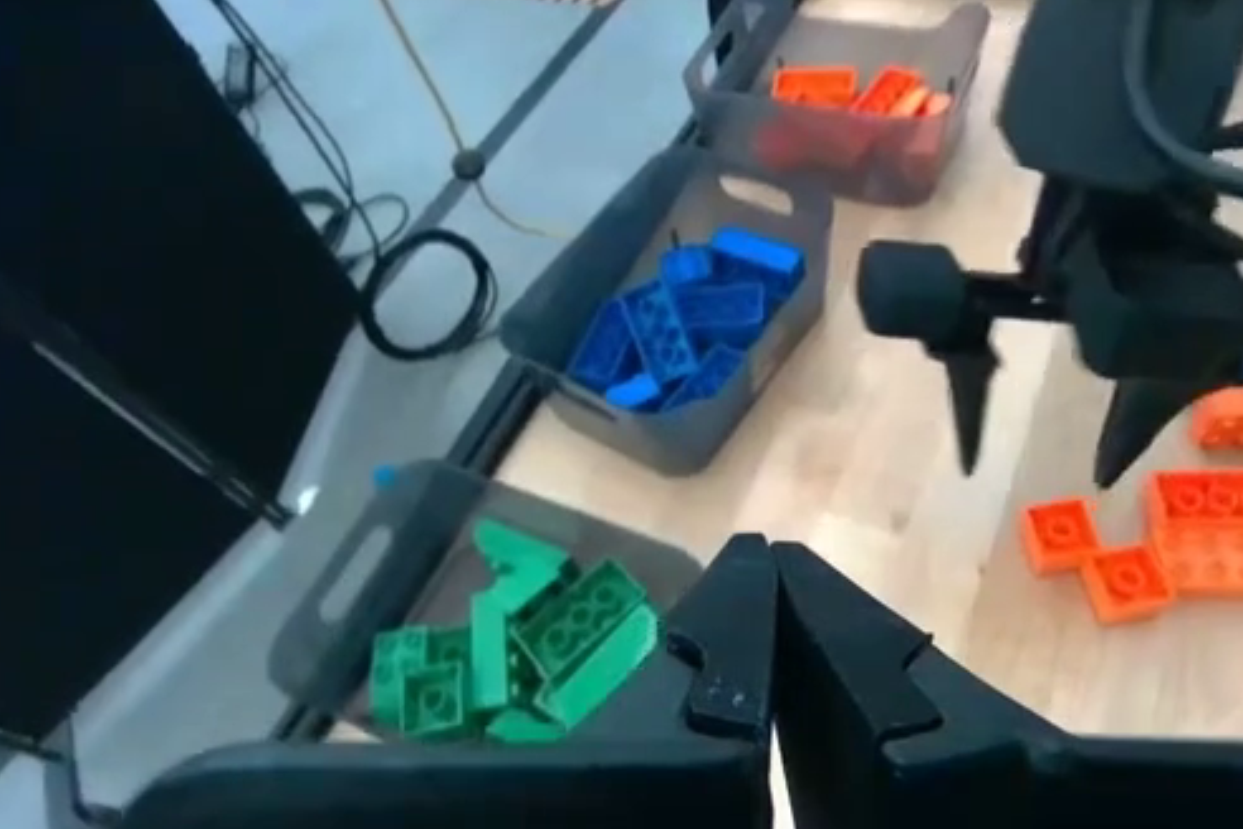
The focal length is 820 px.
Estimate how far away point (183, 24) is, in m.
2.517
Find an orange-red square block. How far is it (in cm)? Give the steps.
Location: (1128, 582)
Edge pixels: (1090, 596), (1162, 572)
Size in pixels = sqrt((1162 - 1090)**2 + (596 - 572)**2) = 76 px
True size ~ 4.0 cm
Distance from the camera = focal length * true size / size in pixels = 820 * 4.0 / 76 = 43.2 cm
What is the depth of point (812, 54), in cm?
68.0
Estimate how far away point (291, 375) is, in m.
1.649
